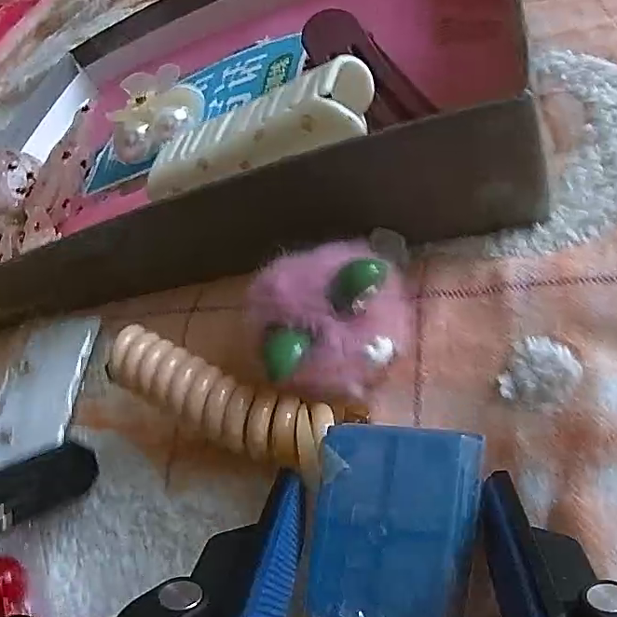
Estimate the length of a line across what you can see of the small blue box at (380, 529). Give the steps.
Actual size ≈ 3.0 cm
Edge pixels: (314, 522), (474, 540)
Size in the image = sqrt((474 - 314)^2 + (540 - 522)^2) = 161 px
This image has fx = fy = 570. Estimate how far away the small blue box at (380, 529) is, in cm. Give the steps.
Depth = focal length * actual size / size in the image = 570 * 3.0 / 161 = 10.6 cm
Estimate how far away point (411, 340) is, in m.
0.146
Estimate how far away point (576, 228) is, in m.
0.145
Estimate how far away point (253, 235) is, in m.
0.160
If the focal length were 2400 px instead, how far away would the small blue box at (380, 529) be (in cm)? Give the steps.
Depth = focal length * actual size / size in the image = 2400 * 3.0 / 161 = 44.7 cm
